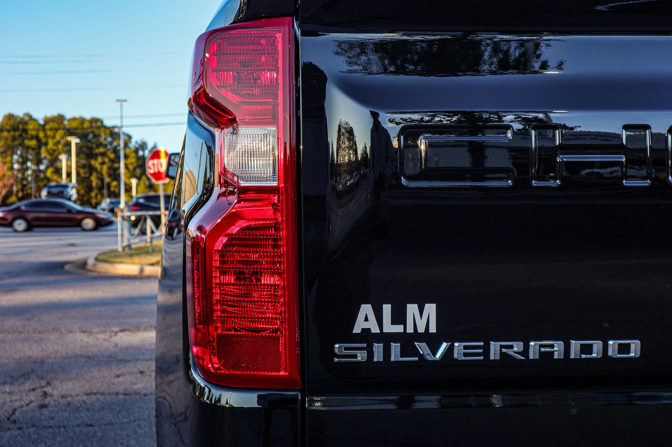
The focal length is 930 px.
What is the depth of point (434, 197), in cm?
119.7
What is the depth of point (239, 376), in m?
1.201
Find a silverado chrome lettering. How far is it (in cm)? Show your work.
Location: (495, 350)
Edges: (337, 353), (640, 347)
Size in pixels = √((640 − 337)² + (353 − 347)²) = 303 px
True size ≈ 39.4 cm
Depth = focal length × true size ÷ size in pixels = 930 × 39.4 ÷ 303 = 120.9 cm
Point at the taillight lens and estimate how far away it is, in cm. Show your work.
Location: (246, 211)
Edges: (246, 386), (248, 23)
Size in pixels = √((248 − 246)² + (386 − 23)²) = 363 px
True size ≈ 47.1 cm
Depth = focal length × true size ÷ size in pixels = 930 × 47.1 ÷ 363 = 120.7 cm
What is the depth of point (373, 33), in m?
1.204
